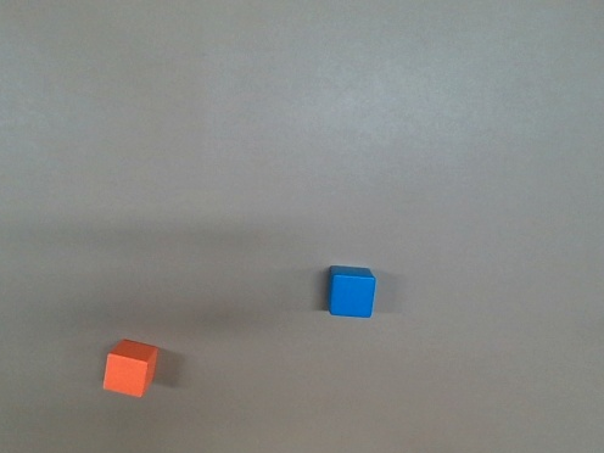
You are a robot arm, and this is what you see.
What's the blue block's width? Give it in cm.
5.0cm

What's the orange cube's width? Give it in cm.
5.7cm

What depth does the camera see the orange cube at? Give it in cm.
57.1cm, roughly.

